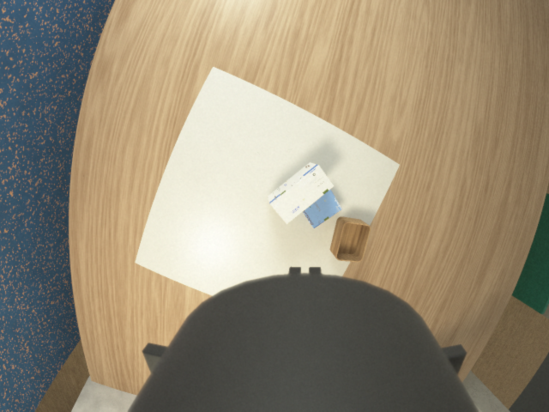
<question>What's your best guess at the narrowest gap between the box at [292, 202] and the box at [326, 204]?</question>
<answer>0.2 in</answer>
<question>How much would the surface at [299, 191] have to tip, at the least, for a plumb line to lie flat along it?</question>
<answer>90 degrees</answer>
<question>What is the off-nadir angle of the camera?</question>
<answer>14 degrees</answer>
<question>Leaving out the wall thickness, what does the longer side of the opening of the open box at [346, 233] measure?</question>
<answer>2.5 in</answer>
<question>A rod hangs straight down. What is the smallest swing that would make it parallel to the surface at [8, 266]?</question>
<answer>0 degrees</answer>
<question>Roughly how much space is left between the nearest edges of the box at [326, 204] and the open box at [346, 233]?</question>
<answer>0.6 in</answer>
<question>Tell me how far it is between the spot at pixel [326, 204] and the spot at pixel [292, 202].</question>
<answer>3.0 in</answer>
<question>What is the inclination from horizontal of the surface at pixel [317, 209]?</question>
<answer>0 degrees</answer>
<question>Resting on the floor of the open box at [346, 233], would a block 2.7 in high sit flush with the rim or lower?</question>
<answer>no</answer>
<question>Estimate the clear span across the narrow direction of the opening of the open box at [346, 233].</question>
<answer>1.9 in</answer>
